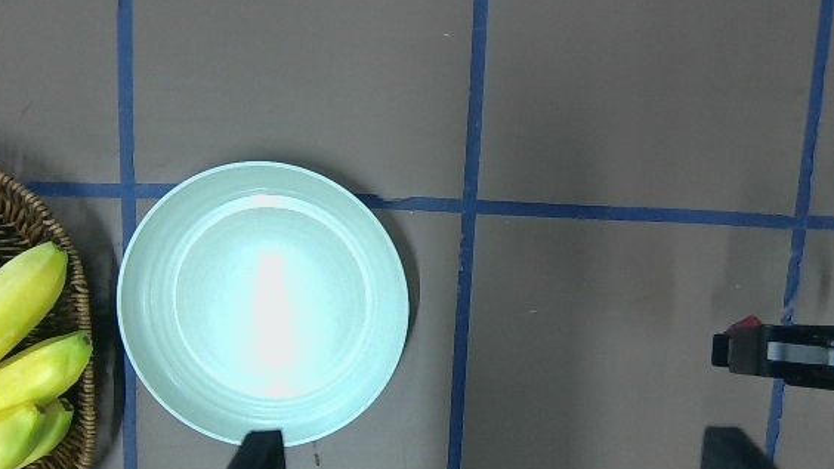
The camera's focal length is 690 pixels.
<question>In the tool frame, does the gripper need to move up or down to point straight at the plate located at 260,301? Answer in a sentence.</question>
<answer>In the gripper frame, the vertical direction toward the plate located at 260,301 is down.</answer>
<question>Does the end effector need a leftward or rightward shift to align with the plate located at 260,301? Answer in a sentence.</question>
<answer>Aligning the TCP with the plate located at 260,301 requires a shift to the left.</answer>
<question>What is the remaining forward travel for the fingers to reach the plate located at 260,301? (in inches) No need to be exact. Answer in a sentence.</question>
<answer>The gripper's remaining advance to be level with the plate located at 260,301 is 13 in.</answer>
